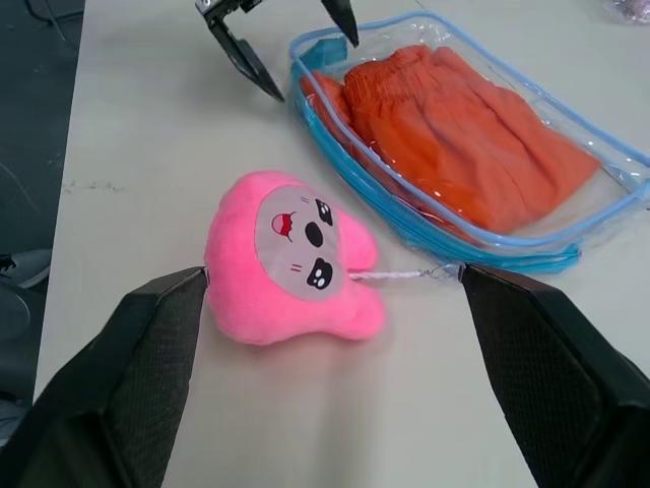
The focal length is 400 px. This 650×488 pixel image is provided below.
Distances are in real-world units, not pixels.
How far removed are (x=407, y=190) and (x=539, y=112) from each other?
20.1 centimetres

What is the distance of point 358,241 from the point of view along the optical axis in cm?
22.0

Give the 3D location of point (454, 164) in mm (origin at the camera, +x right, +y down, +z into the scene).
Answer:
(88, -52, 263)

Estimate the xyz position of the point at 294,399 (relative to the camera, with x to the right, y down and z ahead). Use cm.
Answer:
(-1.2, 7.5, 19.4)

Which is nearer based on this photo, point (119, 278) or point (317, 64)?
point (119, 278)

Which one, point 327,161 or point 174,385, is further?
point 327,161

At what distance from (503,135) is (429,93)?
6.4 cm

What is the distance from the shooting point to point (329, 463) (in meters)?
0.178

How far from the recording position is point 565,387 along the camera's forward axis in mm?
63

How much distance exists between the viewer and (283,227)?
0.184 m

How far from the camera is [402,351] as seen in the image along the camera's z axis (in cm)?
21.1

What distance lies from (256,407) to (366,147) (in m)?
0.167

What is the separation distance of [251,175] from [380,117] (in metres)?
0.125

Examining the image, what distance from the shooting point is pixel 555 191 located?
27.3cm

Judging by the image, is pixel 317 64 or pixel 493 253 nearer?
pixel 493 253

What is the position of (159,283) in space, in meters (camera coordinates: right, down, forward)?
(-0.033, 0.008, 0.084)

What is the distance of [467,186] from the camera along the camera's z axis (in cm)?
25.3

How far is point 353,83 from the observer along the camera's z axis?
0.309 meters

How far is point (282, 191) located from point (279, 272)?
0.146ft

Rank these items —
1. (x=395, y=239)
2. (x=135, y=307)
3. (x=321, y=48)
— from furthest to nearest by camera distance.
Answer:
(x=321, y=48)
(x=395, y=239)
(x=135, y=307)

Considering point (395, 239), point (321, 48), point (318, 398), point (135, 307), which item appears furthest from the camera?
point (321, 48)

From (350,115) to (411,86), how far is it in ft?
0.180

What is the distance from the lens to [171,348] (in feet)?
0.249
